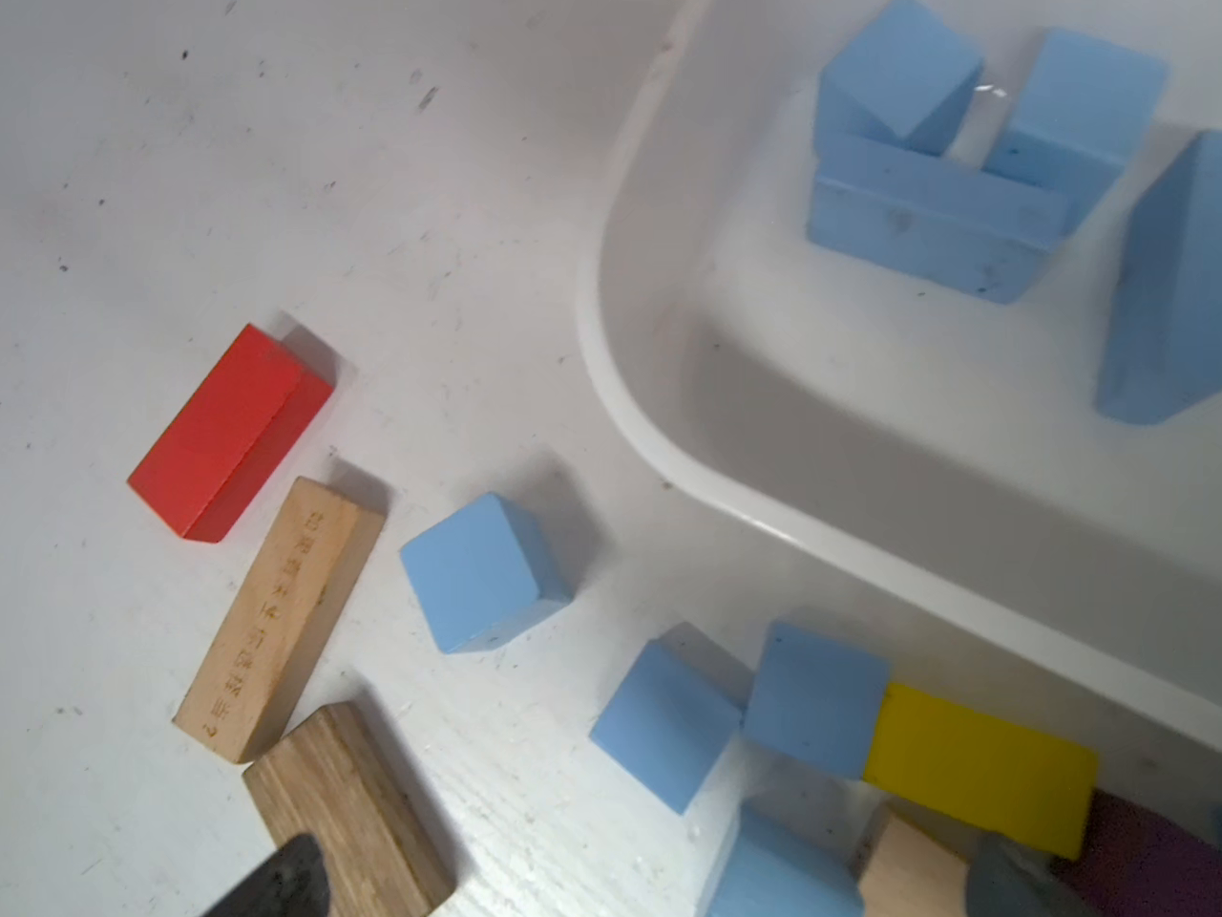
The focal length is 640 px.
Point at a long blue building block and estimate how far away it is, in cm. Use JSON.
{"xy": [930, 218], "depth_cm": 16.3}
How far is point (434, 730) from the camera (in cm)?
18.8
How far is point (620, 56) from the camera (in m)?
0.220
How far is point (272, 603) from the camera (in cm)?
18.6
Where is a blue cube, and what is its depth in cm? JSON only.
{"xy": [668, 724], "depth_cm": 16.4}
